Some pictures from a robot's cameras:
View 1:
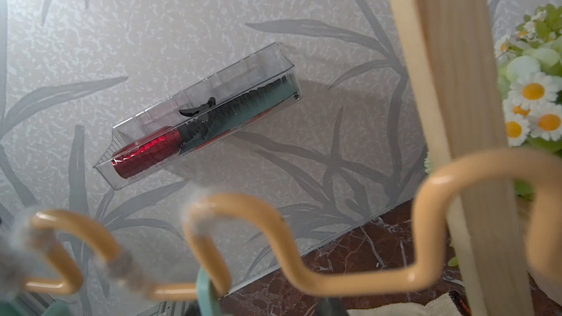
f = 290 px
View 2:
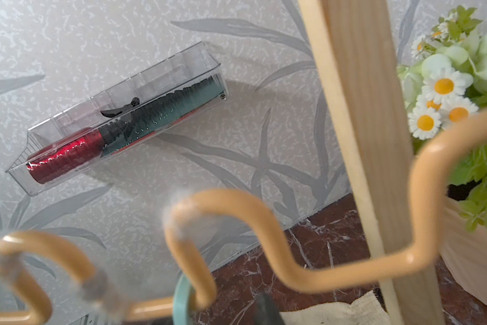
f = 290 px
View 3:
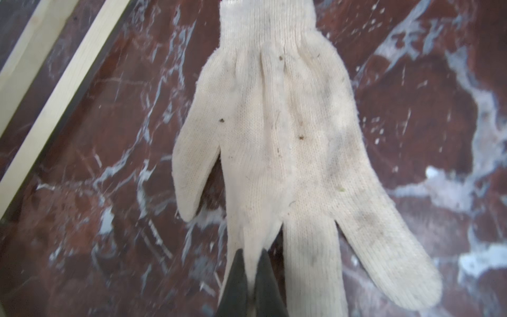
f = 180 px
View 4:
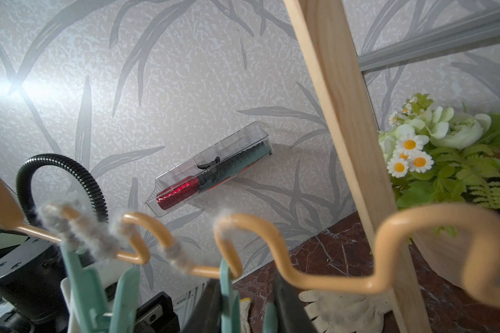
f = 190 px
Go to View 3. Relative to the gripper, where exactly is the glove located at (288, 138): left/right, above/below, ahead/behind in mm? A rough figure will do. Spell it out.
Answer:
right: twenty-two millimetres, up: forty-nine millimetres, forward: forty millimetres
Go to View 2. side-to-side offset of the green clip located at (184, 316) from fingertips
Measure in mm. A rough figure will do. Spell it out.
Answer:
left: nine millimetres
